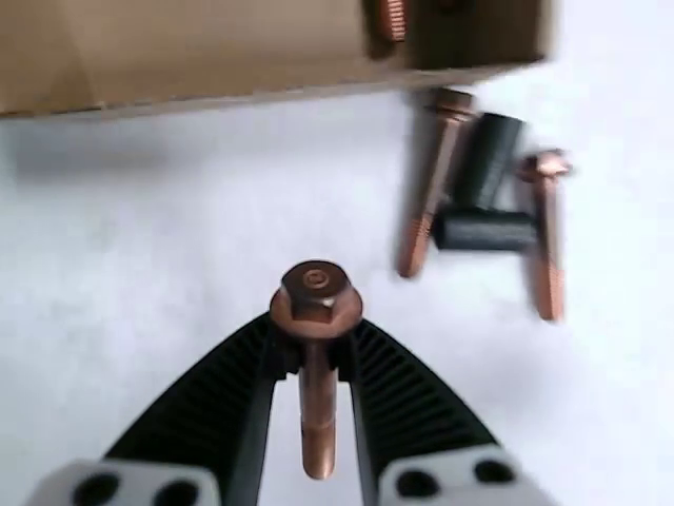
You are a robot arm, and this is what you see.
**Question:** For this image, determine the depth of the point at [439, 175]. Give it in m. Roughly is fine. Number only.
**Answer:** 0.18

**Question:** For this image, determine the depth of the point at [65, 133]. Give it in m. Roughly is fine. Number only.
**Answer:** 0.18

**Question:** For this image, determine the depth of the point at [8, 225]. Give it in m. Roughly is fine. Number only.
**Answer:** 0.19

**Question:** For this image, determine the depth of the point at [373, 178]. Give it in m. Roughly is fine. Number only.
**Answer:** 0.19

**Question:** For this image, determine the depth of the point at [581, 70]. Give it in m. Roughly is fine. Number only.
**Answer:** 0.18

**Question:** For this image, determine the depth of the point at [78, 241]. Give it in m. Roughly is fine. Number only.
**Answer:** 0.19

